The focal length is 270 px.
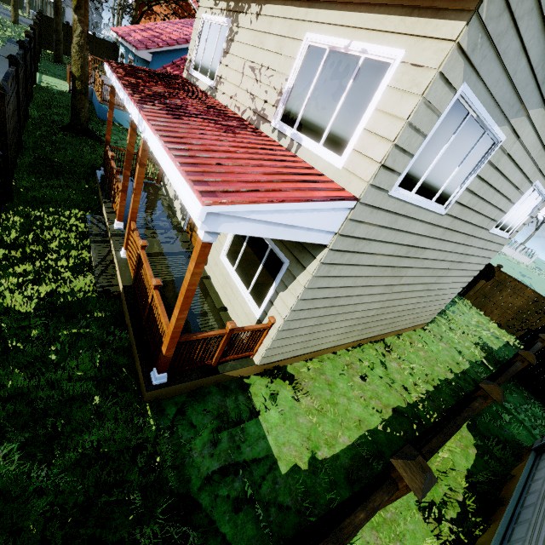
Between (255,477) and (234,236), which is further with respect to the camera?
(234,236)

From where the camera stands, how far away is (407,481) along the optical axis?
2342 millimetres

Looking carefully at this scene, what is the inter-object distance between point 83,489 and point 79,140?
1233 centimetres

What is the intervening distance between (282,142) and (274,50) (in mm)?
1753

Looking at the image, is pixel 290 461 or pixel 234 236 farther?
pixel 234 236

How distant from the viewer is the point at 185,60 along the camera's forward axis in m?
11.7

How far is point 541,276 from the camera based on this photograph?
45.8 m

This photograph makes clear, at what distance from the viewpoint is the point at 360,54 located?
11.7 ft

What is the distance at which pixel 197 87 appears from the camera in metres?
7.33

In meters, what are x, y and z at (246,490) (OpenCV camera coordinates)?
(-0.37, 3.09, 3.86)

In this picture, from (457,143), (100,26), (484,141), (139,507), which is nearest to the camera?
(139,507)

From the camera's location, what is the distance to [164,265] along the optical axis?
21.2ft

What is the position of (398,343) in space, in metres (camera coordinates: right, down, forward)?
(4.04, 2.29, 8.77)

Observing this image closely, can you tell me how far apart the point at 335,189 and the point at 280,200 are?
1042 mm

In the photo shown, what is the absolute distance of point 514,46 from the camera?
3129 mm

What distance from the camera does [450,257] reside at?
675 centimetres

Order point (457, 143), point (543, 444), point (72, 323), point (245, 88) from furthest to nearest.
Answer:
point (543, 444) → point (245, 88) → point (72, 323) → point (457, 143)

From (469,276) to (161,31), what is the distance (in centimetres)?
2106

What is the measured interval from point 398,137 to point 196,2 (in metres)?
41.5

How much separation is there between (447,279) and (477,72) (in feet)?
19.7

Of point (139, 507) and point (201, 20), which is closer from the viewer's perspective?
point (139, 507)

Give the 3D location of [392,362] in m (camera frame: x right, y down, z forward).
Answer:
(3.43, 2.58, 7.81)

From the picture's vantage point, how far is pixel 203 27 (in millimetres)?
7348
